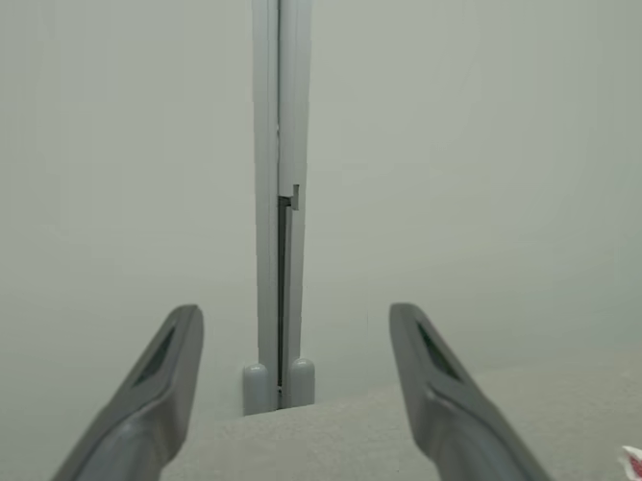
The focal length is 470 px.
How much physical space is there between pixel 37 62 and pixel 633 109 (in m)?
0.858

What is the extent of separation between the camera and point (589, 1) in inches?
27.87

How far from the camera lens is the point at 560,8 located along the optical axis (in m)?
0.696

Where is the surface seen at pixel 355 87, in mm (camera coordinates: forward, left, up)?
(632, -44, 197)

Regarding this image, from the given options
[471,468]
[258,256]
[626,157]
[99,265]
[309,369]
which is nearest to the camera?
[471,468]

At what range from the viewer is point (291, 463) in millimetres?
308

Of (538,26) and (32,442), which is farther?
(538,26)

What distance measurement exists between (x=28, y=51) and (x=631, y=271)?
1010 millimetres

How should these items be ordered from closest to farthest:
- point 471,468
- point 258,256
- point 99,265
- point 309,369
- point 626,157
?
point 471,468 < point 99,265 < point 258,256 < point 309,369 < point 626,157

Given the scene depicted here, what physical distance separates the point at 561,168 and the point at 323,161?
0.404 metres

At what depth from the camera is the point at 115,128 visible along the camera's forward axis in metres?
0.549

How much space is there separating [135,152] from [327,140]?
242 millimetres

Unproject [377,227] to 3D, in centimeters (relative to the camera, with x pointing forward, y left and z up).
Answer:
(69.4, -8.1, 1.9)

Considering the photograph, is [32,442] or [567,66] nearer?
[32,442]

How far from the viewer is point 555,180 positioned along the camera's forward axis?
0.777 metres

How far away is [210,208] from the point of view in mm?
610

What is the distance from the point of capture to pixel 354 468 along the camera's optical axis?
30.1 centimetres

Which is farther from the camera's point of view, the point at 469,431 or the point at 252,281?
the point at 252,281

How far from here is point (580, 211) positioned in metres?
0.811

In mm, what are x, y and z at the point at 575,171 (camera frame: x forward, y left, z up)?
(785, -412, 111)

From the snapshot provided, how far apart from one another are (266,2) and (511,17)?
1.120 feet

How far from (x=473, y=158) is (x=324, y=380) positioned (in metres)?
0.409

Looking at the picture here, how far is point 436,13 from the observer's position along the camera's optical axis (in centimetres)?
64.2
